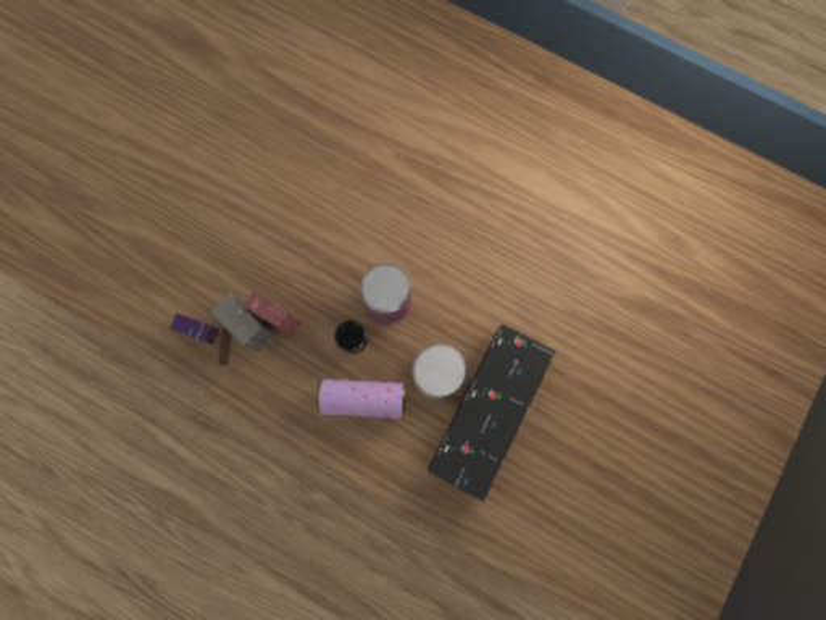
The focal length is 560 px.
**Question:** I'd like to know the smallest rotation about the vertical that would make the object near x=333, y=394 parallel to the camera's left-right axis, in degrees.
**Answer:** 3°

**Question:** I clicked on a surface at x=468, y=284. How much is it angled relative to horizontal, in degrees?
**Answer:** 0°

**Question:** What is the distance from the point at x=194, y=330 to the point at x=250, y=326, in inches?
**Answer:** 4.6 inches

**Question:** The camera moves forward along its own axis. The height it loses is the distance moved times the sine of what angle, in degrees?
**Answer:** 80°

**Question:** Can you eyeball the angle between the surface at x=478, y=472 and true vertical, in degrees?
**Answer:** 90°

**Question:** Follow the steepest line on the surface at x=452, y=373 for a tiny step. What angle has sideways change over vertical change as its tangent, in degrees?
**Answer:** 90°

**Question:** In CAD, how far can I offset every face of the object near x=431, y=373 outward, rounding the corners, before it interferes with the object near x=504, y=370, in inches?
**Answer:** 0.4 inches

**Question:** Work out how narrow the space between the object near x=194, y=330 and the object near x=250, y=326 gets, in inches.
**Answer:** 0.8 inches

